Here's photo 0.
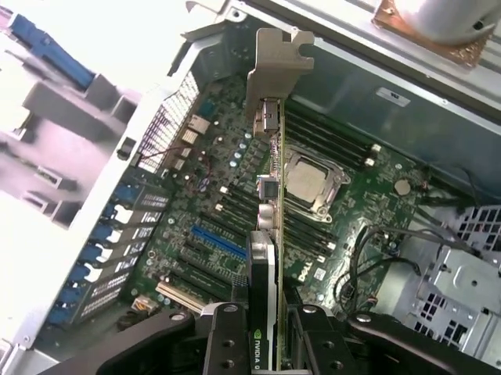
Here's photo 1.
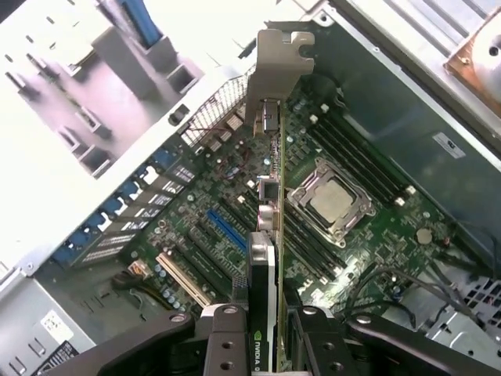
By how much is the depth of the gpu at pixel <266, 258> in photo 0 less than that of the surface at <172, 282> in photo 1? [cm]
24.8 cm.
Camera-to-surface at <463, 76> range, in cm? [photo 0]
Approx. 42.9 cm.
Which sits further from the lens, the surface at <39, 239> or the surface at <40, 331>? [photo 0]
The surface at <39, 239>.
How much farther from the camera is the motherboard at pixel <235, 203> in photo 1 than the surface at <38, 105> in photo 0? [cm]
9.6 cm.
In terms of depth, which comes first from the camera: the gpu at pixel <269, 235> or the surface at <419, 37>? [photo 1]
The gpu at pixel <269, 235>.
